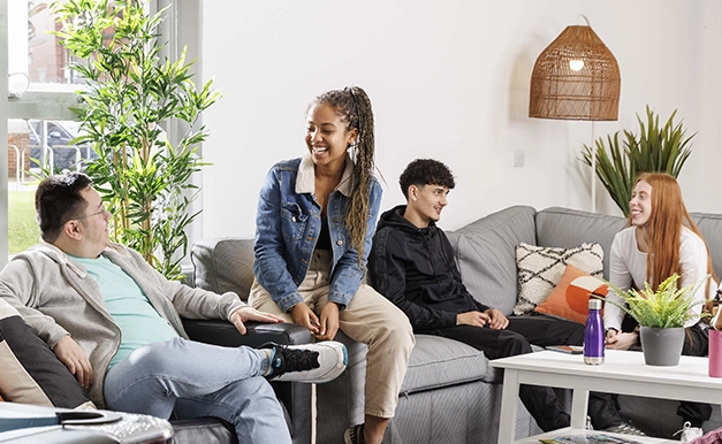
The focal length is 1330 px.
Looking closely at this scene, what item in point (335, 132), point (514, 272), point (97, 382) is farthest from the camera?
point (514, 272)

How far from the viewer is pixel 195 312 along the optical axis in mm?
4309

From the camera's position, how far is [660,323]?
174 inches

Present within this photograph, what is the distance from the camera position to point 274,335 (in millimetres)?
4176

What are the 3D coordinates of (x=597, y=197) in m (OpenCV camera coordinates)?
(1.35, -0.14, 7.80)

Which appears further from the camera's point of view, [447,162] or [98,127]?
[447,162]

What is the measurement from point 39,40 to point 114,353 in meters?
1.69

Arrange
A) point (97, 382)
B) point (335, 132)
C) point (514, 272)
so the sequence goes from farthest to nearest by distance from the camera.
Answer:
point (514, 272) → point (335, 132) → point (97, 382)

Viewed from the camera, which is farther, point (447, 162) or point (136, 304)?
point (447, 162)

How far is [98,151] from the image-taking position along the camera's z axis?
478 cm

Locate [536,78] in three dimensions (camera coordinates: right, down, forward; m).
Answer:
(0.90, -0.74, 7.01)

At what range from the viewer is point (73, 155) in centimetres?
515

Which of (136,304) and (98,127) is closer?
(136,304)

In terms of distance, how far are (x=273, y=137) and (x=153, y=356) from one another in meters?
2.18

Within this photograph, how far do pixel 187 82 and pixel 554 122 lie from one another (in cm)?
275

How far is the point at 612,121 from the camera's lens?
24.3 feet

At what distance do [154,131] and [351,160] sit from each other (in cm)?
75

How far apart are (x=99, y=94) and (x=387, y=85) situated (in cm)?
184

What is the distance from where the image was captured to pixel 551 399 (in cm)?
521

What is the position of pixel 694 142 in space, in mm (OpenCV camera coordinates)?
(2041, -491, 8415)

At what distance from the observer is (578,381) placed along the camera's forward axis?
4.40 m

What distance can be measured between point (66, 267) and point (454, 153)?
3137 millimetres

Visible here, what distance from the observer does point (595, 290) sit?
592 cm
